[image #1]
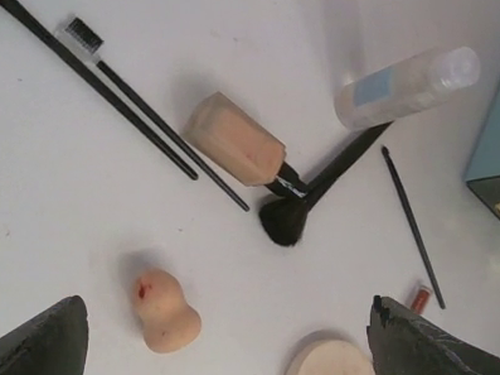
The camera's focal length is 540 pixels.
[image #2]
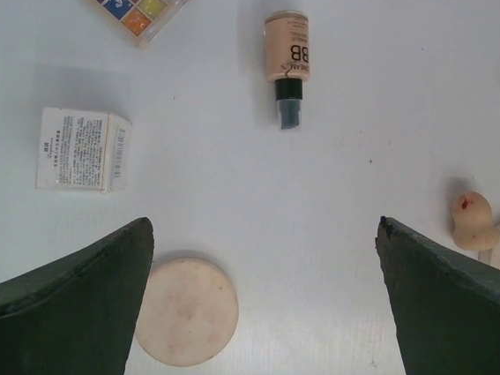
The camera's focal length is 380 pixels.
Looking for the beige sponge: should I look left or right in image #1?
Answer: left
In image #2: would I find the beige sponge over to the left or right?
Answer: right
